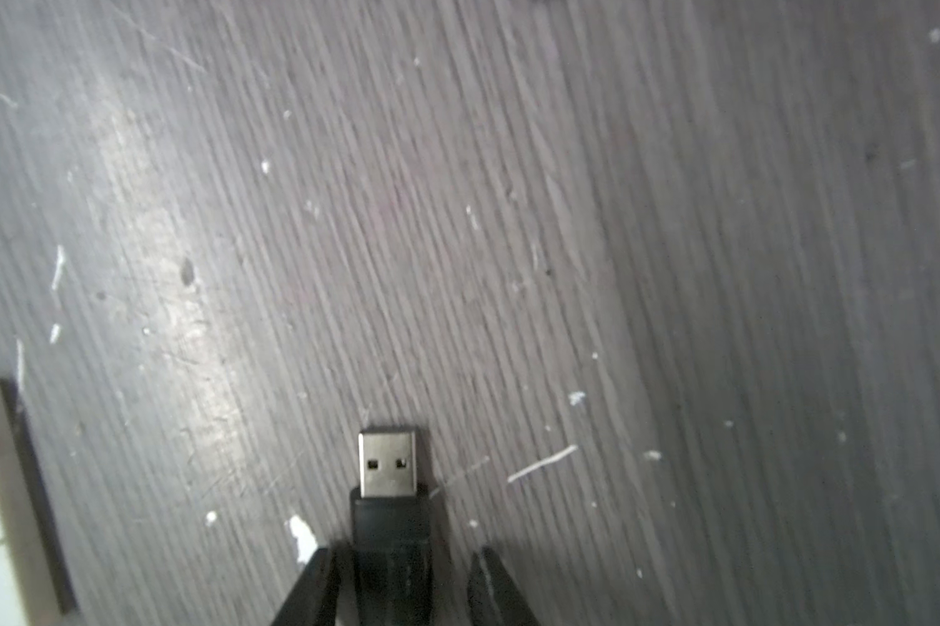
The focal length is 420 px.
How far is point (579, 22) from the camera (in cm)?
8.4
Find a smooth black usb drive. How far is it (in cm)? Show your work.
Pixel: (391, 503)
Edge pixels: (353, 551), (430, 548)
Span in pixels = sqrt((430 - 353)^2 + (551 - 548)^2) = 77 px
Actual span ≈ 1.5 cm
Depth = focal length * actual span / span in pixels = 420 * 1.5 / 77 = 8.2 cm
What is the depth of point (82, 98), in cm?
8.8
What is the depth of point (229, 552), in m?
0.095
